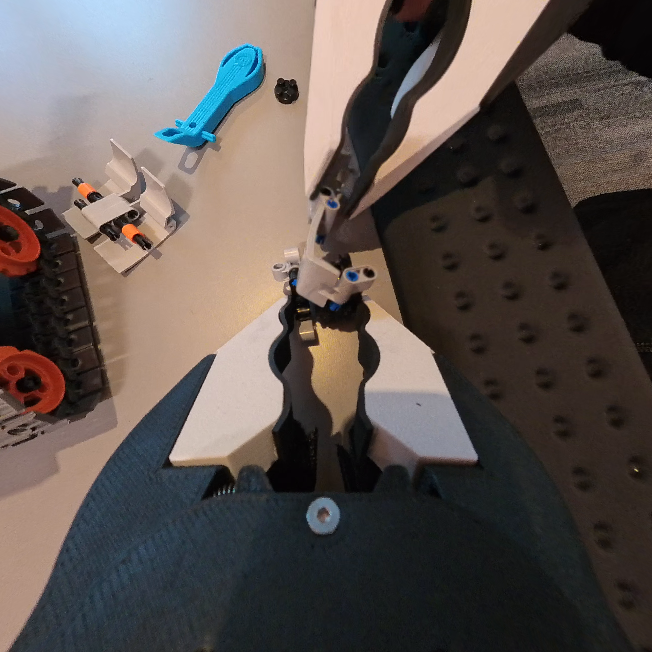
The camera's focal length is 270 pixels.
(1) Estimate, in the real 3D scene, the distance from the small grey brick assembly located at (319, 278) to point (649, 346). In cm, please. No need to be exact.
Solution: approx. 19 cm
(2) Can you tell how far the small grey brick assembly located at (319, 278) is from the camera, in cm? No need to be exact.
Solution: approx. 11 cm
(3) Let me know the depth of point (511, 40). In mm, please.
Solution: approx. 91 mm
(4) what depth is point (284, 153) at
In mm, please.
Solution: approx. 174 mm
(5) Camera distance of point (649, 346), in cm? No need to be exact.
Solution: approx. 15 cm
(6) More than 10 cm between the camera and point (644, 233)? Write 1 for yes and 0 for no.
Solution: 1
